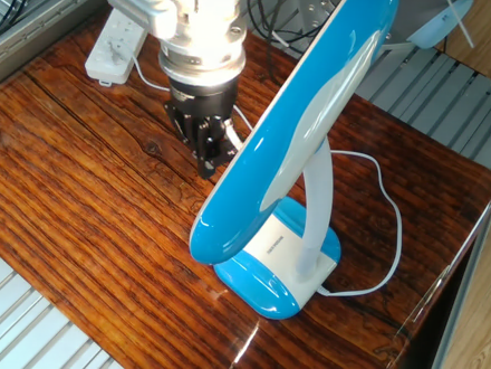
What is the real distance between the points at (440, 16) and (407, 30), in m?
0.062
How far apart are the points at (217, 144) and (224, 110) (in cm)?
7.2
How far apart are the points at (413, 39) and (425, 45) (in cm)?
2.3
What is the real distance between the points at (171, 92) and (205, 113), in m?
0.044
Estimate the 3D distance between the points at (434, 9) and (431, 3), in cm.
1.3
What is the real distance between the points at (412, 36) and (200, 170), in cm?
48.8
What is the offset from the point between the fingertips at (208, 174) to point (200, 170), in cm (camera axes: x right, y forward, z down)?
-0.8, -1.5, -0.6
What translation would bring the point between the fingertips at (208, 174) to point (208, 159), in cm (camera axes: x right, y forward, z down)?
0.4, -4.4, -1.9
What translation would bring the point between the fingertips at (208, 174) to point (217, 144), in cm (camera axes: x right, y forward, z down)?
1.5, -4.9, -3.6
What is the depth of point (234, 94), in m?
0.546
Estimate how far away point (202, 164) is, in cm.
62.9
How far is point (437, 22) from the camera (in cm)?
85.3
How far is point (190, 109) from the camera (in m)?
0.536
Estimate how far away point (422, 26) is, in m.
0.870
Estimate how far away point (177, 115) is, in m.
0.617
